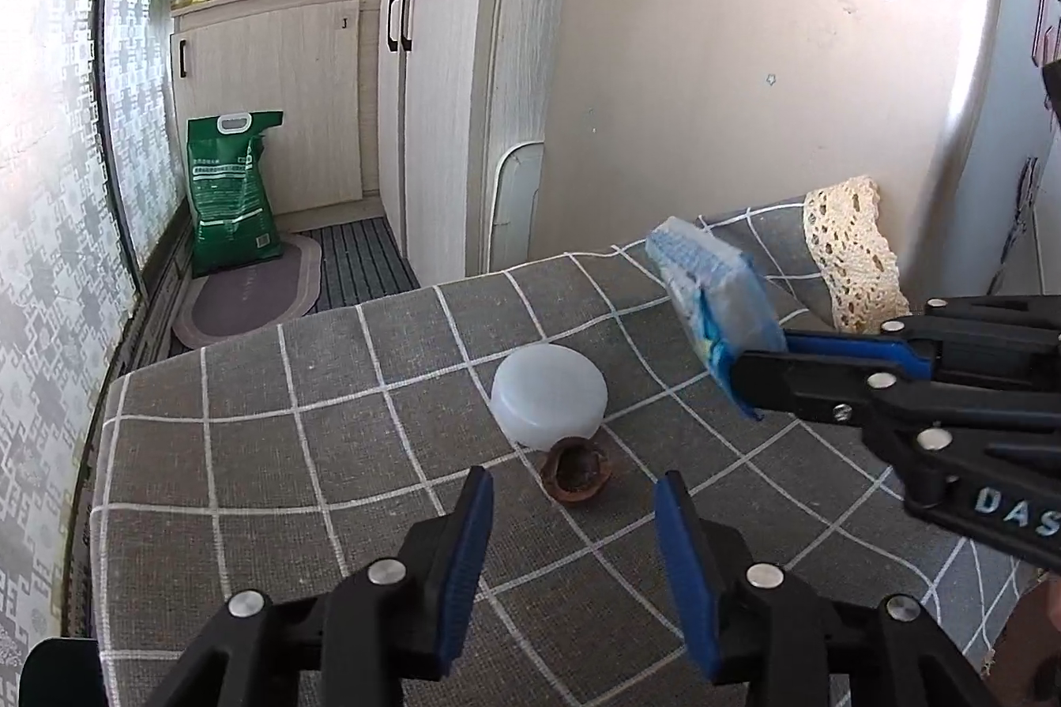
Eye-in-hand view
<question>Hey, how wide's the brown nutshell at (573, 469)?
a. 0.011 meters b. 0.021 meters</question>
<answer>b</answer>
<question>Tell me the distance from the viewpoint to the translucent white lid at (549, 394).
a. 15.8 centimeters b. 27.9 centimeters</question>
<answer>a</answer>
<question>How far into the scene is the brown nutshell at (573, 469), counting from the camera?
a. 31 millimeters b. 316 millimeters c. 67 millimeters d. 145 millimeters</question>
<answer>d</answer>
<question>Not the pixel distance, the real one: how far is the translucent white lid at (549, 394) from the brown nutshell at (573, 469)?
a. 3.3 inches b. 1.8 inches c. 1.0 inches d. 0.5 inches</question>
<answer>c</answer>
